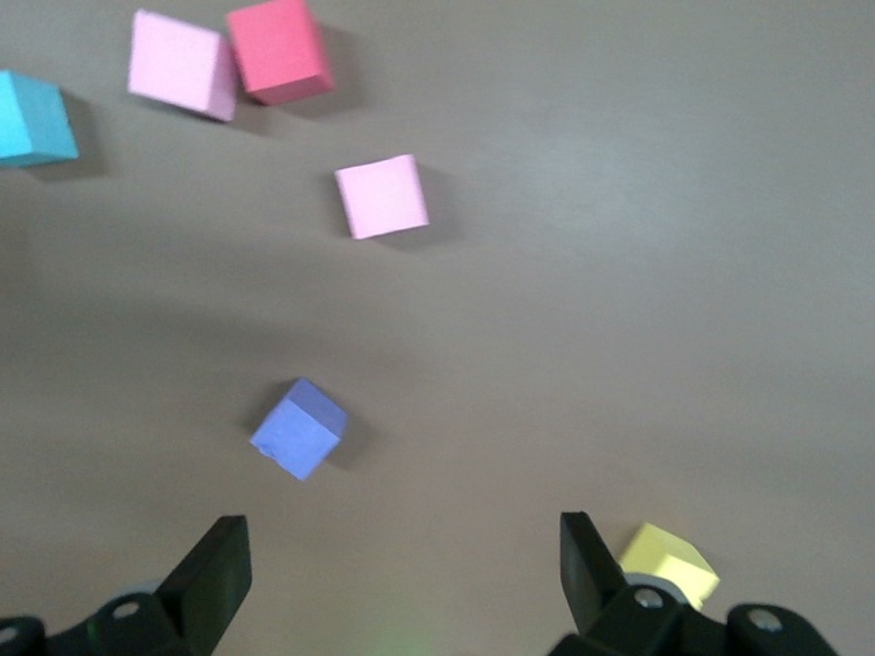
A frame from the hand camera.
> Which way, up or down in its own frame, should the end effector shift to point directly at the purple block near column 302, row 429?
To aim directly at the purple block near column 302, row 429, the end effector must shift, in its own frame, down.
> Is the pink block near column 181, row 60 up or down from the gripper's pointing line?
In the tool frame, the vertical direction toward the pink block near column 181, row 60 is up.
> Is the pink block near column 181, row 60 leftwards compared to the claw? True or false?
True
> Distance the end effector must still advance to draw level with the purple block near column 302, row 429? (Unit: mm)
The purple block near column 302, row 429: 317 millimetres.
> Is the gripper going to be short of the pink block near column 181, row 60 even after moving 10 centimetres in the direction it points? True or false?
True
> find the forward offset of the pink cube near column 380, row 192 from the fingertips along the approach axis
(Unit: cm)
Looks like 29.3 centimetres.
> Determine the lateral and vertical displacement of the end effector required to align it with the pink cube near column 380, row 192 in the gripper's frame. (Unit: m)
In the gripper's own frame, pointing the fingers straight at the pink cube near column 380, row 192 calls for a shift of 0.036 metres left and 0.141 metres up.
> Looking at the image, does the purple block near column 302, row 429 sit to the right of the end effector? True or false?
False
